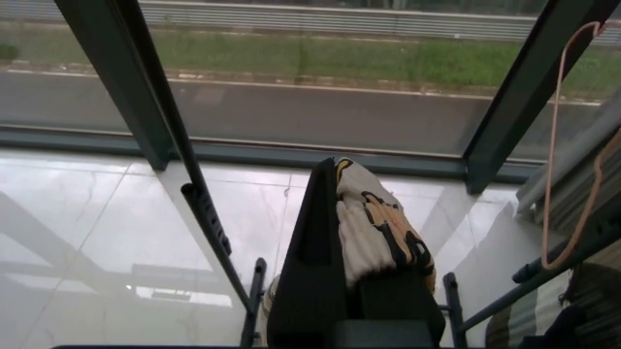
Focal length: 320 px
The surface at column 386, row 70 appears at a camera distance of one hundred twenty-two centimetres.
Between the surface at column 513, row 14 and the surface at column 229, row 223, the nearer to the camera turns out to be the surface at column 513, row 14.
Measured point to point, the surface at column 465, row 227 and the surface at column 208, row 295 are one hundred ten centimetres apart.
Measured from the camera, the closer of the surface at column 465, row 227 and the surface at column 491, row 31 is the surface at column 491, row 31.
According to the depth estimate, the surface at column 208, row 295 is one hundred eighteen centimetres from the camera.
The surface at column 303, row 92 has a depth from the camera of one hundred thirty-three centimetres.
